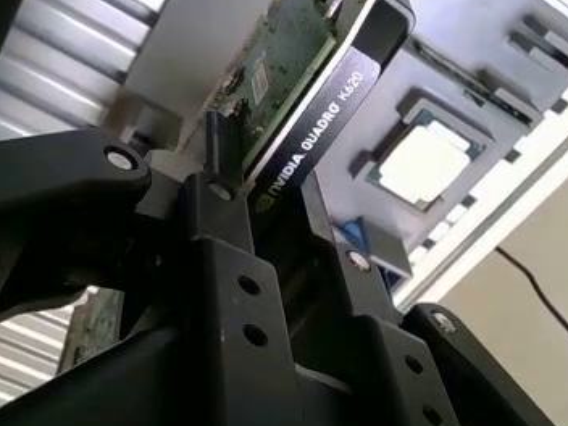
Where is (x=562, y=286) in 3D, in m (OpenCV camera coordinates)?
(0.687, 0.181, 1.652)

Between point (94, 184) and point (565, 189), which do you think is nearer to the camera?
point (94, 184)

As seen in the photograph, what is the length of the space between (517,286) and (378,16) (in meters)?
1.63

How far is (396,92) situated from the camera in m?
0.36

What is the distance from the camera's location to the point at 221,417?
66mm

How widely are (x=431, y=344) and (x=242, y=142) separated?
0.183 ft

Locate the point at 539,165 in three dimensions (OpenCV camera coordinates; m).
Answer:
(0.159, -0.030, 0.411)

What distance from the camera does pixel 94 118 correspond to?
1.211ft

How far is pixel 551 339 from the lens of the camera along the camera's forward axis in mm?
1767

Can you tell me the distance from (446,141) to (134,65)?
18.1cm

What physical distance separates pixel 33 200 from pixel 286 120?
0.06 m

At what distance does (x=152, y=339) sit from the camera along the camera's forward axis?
3.26 inches

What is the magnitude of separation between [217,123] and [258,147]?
0.60 inches

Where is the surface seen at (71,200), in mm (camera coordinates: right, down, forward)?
(-31, -2, 92)

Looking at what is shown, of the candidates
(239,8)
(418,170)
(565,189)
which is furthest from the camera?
(565,189)

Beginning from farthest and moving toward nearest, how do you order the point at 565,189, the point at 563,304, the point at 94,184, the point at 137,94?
the point at 563,304 → the point at 565,189 → the point at 137,94 → the point at 94,184

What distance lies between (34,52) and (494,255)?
1.40 metres

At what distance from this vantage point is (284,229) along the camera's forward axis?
0.436 feet

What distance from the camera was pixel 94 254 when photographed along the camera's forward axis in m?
0.10

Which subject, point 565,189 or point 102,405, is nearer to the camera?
point 102,405

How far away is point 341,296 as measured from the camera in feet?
0.36

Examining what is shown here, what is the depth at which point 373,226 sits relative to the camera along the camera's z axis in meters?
0.41

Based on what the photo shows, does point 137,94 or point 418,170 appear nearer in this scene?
point 137,94
